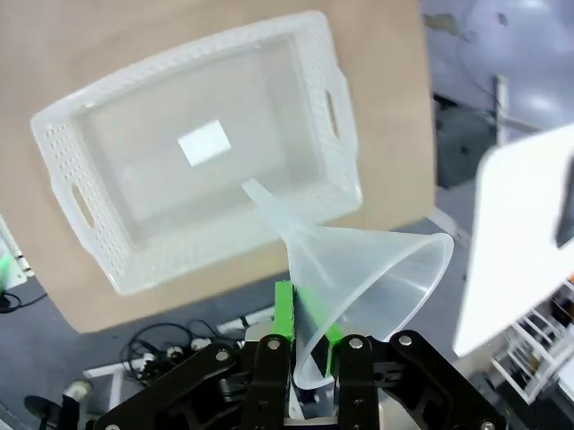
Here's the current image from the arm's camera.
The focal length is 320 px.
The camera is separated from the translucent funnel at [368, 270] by twelve centimetres.
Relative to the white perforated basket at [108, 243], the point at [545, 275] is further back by forty-three centimetres.
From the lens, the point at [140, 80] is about twenty-nine centimetres away.
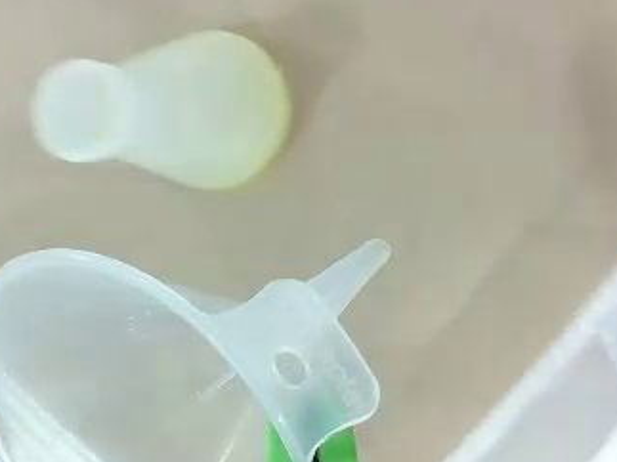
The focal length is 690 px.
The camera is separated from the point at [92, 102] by thirty centimetres.
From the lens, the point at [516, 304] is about forty-three centimetres away.
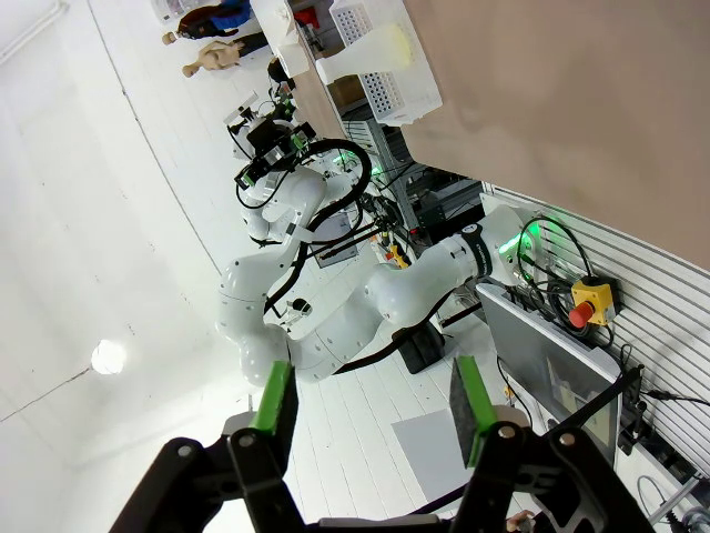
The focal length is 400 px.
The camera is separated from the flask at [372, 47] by sixty-six centimetres.
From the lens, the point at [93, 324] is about four hundred thirteen centimetres away.
